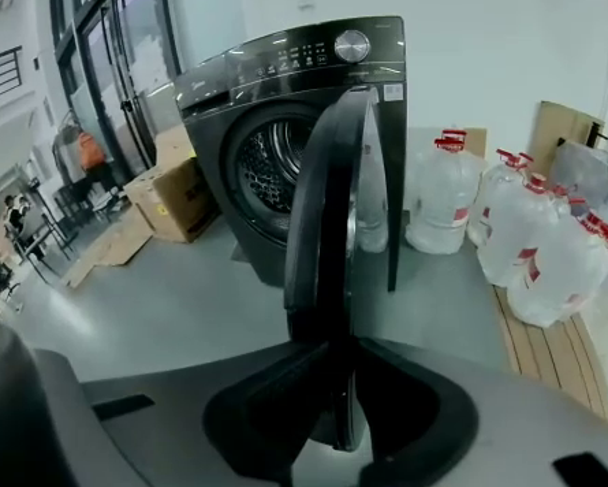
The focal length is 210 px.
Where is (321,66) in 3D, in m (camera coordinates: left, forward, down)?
(-0.018, 0.325, -0.343)

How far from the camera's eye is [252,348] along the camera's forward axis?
2.480 feet

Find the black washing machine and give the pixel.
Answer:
(272, 140)

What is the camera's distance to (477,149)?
0.852 m

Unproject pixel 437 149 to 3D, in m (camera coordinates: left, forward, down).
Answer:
(-0.486, 0.617, -0.354)

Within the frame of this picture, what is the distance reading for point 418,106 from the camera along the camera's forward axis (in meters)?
0.871

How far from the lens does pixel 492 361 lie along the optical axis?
454 mm

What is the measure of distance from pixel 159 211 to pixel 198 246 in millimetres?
345

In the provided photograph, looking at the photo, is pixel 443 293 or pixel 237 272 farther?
pixel 237 272

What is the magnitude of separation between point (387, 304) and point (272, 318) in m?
0.461

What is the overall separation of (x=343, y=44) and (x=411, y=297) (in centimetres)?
80.5

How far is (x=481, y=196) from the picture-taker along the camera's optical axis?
76.9 cm

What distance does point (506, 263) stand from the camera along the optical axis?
59.9 cm

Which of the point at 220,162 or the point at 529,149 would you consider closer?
the point at 220,162

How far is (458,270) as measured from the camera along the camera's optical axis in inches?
28.96

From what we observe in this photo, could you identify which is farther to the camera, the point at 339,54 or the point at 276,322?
the point at 276,322

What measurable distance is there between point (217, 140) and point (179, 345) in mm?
833

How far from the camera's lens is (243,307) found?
90.4 centimetres
